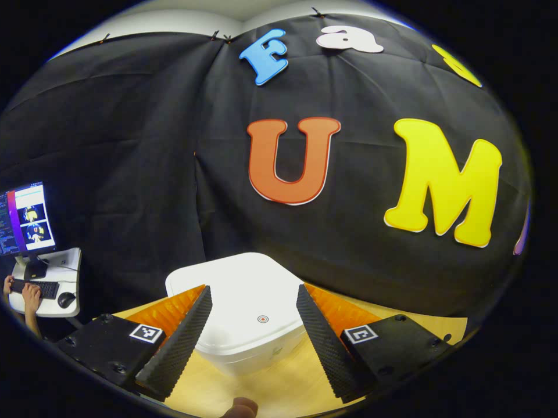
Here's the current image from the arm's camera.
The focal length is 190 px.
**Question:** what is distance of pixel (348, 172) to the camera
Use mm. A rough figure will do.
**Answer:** 425 millimeters

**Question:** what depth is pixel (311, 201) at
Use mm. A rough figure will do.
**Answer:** 490 millimeters

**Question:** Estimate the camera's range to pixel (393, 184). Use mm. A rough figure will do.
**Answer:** 366 millimeters

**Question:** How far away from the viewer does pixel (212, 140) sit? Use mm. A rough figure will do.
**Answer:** 654 millimeters

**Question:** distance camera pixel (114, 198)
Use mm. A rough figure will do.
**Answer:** 566 millimeters

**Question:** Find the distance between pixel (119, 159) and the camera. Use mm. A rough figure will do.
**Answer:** 539 millimeters

